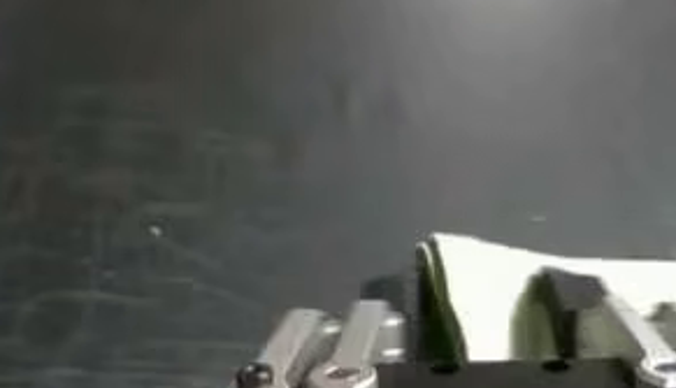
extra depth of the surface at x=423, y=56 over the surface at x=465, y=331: 7.5 centimetres
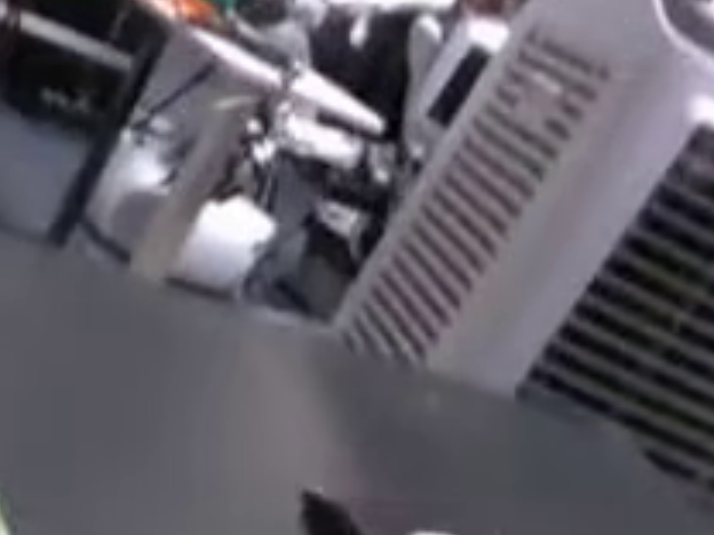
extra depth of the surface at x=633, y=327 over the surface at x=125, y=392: 91.2 centimetres
